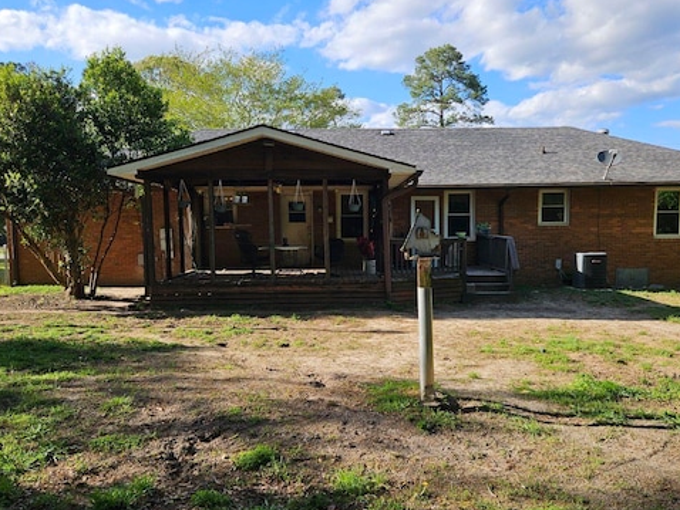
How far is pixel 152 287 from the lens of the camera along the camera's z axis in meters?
10.8

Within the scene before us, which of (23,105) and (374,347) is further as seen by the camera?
(23,105)

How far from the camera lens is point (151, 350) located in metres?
6.87

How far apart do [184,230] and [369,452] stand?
12.1 m

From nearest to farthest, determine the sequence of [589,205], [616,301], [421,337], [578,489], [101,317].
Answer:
[578,489] < [421,337] < [101,317] < [616,301] < [589,205]

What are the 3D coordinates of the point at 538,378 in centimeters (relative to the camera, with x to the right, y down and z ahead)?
(211, 131, 543)

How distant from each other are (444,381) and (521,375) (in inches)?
35.7

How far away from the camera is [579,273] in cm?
1355

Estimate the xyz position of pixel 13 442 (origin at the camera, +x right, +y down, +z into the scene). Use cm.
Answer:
(-238, 137, 383)

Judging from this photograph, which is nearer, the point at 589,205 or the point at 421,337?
the point at 421,337

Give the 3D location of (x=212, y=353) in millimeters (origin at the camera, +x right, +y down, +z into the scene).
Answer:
(-1643, 1273, 6752)

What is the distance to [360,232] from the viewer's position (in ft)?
48.1

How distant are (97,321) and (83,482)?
21.0 feet

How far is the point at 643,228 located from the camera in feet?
46.7

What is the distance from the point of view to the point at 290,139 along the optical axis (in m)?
10.4

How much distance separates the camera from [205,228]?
48.8 feet

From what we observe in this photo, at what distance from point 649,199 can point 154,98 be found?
1335cm

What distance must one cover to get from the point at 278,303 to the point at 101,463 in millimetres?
7370

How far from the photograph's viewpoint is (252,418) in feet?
14.0

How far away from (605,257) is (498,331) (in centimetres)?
710

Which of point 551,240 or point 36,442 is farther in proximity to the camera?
point 551,240

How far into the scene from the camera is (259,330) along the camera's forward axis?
842cm

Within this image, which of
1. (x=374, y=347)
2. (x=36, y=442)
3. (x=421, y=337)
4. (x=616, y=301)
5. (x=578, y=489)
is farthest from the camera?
(x=616, y=301)
